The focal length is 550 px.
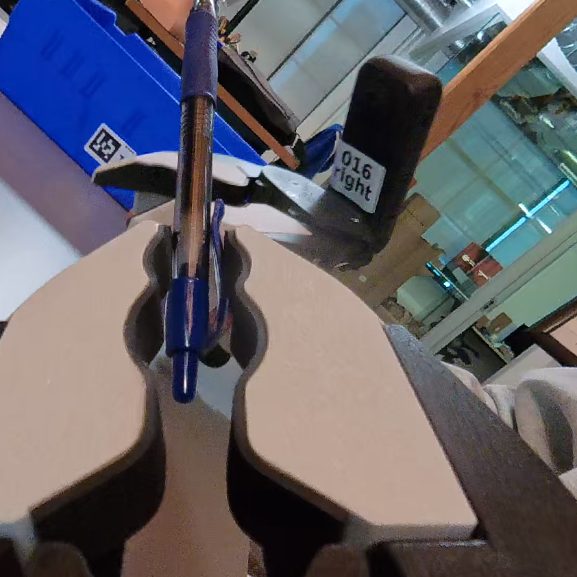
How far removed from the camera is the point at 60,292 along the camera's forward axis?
0.096 meters

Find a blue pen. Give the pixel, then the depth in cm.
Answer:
[198,135], 15.0 cm

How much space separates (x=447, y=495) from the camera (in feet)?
0.235

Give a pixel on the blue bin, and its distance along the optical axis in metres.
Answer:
(75, 70), 0.434 metres

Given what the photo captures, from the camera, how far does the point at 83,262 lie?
4.09 inches

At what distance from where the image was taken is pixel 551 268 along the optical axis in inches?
177.38

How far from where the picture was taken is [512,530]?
0.226ft

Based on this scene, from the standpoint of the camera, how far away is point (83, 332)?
88mm

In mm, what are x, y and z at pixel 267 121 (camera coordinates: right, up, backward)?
(-90, 547, -1784)

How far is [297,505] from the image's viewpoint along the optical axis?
0.069 metres

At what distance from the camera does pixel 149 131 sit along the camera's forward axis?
45.1cm
